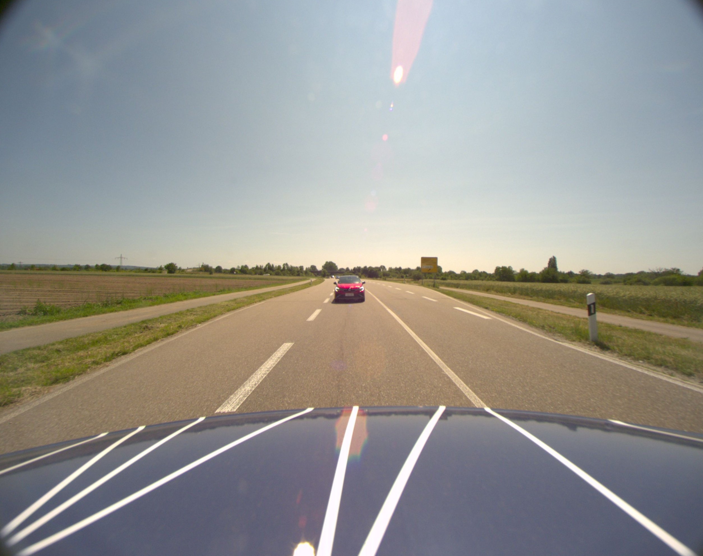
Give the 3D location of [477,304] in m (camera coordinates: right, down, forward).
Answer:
(6.85, 1.44, 13.80)

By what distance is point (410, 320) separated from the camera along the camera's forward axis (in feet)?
29.8

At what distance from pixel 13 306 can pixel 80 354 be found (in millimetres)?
17303

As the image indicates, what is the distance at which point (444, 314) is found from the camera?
10381mm

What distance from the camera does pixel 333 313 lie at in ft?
37.5

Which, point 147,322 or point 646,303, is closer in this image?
point 147,322

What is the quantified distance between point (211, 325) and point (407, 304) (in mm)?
9466

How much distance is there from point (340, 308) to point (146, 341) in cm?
789

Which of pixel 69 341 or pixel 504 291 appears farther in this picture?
pixel 504 291

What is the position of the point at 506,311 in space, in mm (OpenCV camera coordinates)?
(7150, 1551, 11603)

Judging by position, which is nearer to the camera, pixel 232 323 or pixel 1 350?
pixel 1 350

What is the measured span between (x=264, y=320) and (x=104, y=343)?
445 centimetres

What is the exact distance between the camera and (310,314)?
445 inches

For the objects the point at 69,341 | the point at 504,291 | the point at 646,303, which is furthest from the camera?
the point at 504,291

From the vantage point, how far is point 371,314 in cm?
1091

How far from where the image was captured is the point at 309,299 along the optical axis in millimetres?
18311

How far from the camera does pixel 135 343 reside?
22.6 feet

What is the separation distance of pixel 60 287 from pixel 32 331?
34.6 metres

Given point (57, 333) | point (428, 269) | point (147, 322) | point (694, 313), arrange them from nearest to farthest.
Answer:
point (57, 333) < point (147, 322) < point (694, 313) < point (428, 269)

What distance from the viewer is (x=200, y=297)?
19705 millimetres

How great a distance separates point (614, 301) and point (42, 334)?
86.8 feet

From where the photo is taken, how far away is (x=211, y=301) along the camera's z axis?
17845 mm

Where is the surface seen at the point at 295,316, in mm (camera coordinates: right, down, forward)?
(-2364, 1622, 10900)
